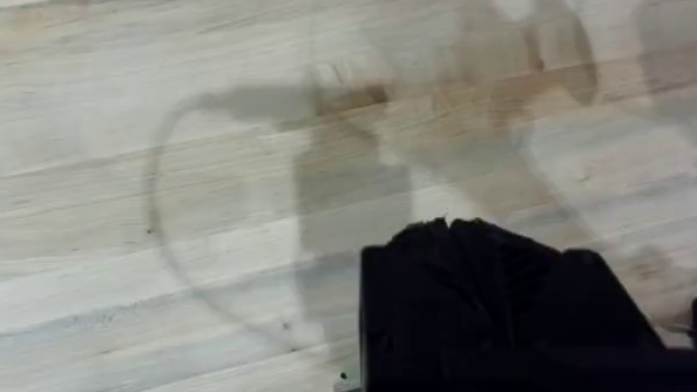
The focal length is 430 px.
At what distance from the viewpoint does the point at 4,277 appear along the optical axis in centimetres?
39.4

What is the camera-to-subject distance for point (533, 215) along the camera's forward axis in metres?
0.457

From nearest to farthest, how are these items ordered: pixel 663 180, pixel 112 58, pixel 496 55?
1. pixel 112 58
2. pixel 496 55
3. pixel 663 180

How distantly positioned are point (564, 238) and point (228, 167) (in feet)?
1.193

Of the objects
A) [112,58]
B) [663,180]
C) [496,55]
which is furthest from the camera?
[663,180]

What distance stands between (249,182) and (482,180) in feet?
0.779

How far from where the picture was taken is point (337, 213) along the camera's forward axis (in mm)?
428

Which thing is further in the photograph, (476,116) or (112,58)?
(476,116)

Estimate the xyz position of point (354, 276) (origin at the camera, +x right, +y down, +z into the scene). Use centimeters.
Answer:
(0.7, 8.3, 43.9)

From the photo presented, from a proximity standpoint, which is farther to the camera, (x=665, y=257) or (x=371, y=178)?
(x=665, y=257)

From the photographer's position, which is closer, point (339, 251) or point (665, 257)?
point (339, 251)

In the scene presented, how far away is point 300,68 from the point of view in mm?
405

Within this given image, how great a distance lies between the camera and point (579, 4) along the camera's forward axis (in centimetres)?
43.3

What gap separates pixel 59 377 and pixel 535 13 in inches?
23.18

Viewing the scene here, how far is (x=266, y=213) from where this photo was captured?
1.374 ft

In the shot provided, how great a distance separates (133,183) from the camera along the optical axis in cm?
39.8

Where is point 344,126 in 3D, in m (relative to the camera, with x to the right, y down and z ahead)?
(-0.004, -0.068, 0.417)

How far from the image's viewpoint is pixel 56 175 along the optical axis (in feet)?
1.275

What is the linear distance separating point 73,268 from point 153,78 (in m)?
0.193

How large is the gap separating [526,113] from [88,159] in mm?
426

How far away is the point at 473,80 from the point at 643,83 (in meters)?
0.190

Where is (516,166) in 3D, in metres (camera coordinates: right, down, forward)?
(0.176, -0.031, 0.447)

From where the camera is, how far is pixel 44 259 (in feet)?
1.302
